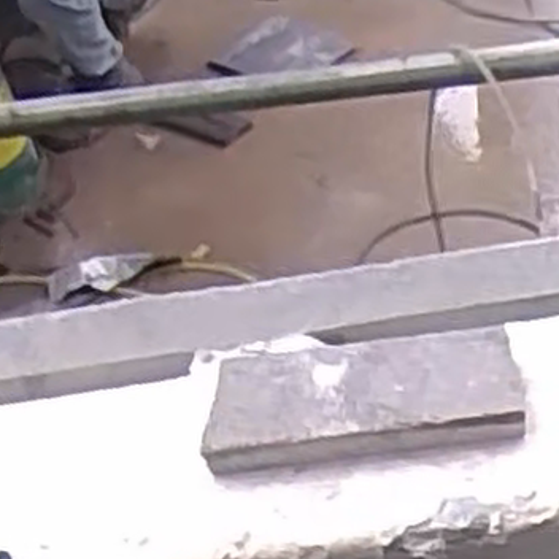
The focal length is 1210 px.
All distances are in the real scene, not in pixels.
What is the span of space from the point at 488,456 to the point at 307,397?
0.090 metres

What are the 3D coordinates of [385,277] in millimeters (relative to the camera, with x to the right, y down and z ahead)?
(56, -1, 642)

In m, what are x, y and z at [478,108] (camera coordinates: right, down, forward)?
(0.478, -0.406, 2.933)

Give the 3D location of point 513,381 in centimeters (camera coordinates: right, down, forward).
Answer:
(11.2, 4.9, 57.0)

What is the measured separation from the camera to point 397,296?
2.121 ft

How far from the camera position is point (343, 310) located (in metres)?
0.645

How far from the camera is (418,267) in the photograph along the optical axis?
2.101 ft

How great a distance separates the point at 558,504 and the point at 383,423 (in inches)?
3.52

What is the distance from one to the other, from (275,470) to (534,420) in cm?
12.6

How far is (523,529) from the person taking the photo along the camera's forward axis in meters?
0.528

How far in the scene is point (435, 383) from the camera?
57.2cm

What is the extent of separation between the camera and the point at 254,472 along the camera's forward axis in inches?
22.47

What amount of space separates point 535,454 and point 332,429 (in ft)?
0.314

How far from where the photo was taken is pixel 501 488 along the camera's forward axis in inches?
21.17

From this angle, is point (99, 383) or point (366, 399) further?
point (99, 383)

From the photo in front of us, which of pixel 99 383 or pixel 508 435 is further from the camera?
pixel 99 383

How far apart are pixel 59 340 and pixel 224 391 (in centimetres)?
11.0

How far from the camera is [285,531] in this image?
0.540m

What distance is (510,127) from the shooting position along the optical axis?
9.451 ft

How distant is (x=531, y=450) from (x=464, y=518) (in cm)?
5.0
